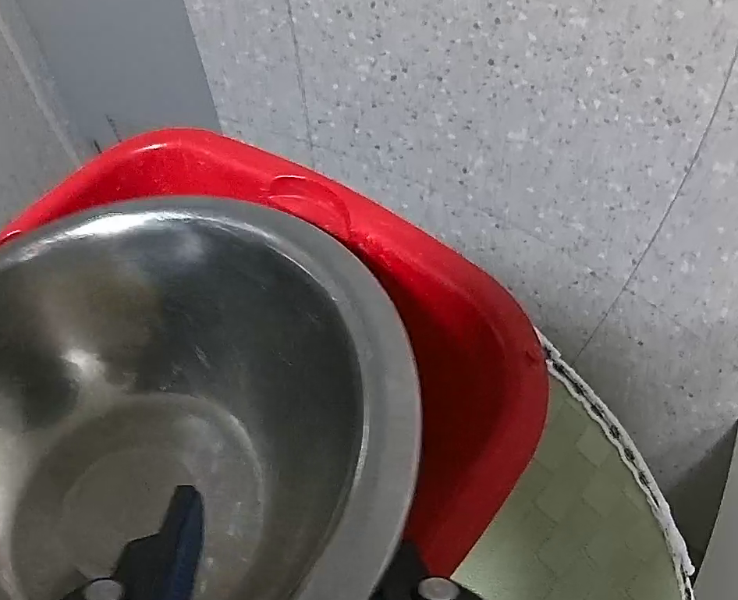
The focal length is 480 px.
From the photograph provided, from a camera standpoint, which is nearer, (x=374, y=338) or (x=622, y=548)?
(x=374, y=338)

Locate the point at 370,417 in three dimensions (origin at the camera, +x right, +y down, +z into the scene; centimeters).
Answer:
(0.1, 2.3, 9.5)

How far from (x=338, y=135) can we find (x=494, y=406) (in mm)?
712

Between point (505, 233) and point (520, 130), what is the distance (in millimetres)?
183

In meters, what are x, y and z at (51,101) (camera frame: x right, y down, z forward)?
(-1.073, -0.773, 1.347)

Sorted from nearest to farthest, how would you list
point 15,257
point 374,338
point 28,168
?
point 374,338, point 15,257, point 28,168

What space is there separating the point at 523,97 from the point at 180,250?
531 millimetres

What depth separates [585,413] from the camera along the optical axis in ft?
0.62

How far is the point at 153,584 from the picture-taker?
0.210ft

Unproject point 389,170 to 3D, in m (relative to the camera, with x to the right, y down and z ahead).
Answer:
(0.039, -0.210, 0.763)

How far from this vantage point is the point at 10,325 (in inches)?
5.56

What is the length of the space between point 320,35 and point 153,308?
2.023ft

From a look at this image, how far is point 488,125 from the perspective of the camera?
0.60 meters

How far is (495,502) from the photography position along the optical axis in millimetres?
106

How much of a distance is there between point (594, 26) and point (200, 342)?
52.6 cm

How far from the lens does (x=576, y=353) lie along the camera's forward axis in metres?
0.80

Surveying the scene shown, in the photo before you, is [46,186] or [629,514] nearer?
[629,514]

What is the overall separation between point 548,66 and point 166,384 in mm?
541

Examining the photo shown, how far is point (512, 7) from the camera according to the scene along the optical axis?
46.4cm

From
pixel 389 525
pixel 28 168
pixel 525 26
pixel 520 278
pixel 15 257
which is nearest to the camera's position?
pixel 389 525

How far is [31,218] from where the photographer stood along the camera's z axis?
168mm

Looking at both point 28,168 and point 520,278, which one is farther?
point 28,168

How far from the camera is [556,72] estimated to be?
49.3 centimetres
